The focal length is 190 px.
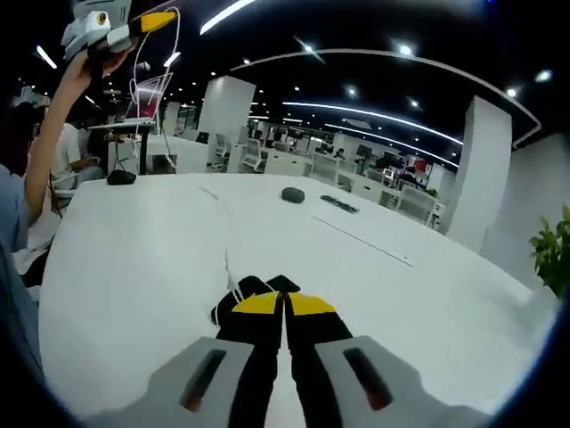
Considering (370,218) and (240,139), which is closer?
(370,218)

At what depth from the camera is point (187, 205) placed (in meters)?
0.378

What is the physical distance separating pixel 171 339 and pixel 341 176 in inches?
102.87

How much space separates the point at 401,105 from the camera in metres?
3.234

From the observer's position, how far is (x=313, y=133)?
497.0cm

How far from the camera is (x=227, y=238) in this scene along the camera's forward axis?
0.300 m

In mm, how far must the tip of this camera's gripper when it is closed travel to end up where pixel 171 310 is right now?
129

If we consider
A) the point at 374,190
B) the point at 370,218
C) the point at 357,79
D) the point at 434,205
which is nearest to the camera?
the point at 370,218

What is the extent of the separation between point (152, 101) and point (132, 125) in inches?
6.46

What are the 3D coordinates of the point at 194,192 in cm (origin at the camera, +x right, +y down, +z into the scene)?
(-24.0, -5.5, 46.7)

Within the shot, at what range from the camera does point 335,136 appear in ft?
16.413

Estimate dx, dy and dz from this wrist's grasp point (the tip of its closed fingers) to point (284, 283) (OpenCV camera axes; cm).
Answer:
(-1.0, 3.5, 10.1)

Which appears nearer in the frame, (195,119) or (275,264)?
(275,264)

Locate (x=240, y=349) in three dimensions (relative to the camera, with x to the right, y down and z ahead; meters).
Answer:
(-0.015, 0.049, 0.052)

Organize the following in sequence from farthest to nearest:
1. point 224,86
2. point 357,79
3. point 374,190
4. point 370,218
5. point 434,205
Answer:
point 224,86
point 357,79
point 374,190
point 434,205
point 370,218

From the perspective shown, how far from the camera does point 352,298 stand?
22.5 centimetres

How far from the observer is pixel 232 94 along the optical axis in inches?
158.42

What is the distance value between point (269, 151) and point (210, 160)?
5.834 ft

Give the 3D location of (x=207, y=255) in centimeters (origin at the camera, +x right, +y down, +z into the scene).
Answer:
(-10.7, 6.0, 24.3)

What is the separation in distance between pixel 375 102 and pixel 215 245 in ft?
16.463

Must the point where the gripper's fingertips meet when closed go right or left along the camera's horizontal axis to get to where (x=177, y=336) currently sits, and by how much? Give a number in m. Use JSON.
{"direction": "left", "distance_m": 0.105}

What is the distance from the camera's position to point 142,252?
7.85 inches

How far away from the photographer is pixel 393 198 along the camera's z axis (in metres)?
2.031

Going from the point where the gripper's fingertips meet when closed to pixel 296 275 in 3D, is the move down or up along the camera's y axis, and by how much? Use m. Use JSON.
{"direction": "down", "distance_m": 0.033}

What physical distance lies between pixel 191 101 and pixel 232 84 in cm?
163.9

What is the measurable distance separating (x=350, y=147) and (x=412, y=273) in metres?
5.564

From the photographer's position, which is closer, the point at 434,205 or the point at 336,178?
the point at 434,205
